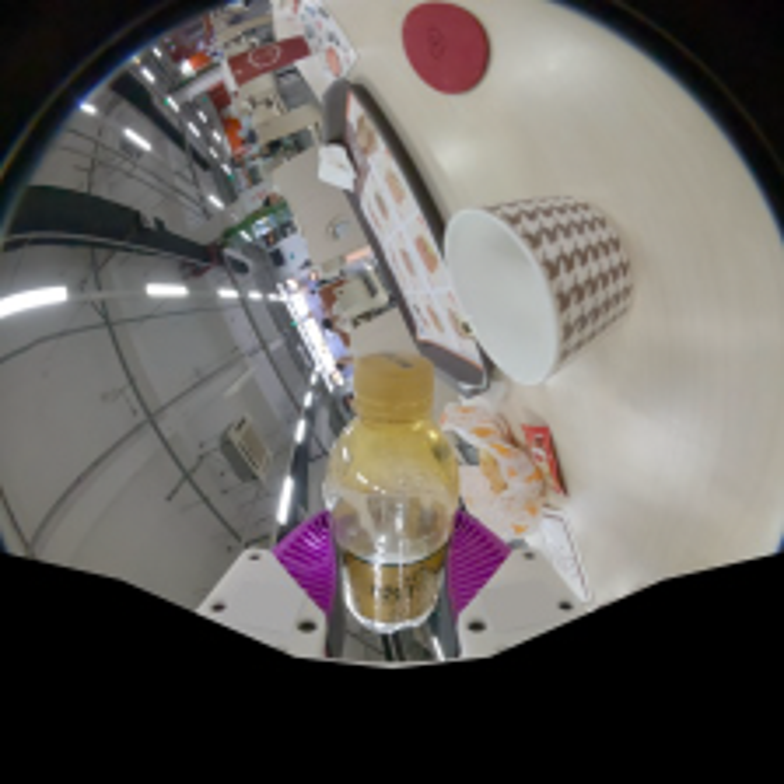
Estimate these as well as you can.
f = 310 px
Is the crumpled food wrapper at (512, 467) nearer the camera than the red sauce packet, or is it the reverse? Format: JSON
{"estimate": "red sauce packet"}

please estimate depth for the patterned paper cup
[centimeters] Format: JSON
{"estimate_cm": 12.6}

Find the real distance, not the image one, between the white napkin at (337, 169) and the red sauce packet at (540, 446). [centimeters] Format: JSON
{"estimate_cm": 47.7}

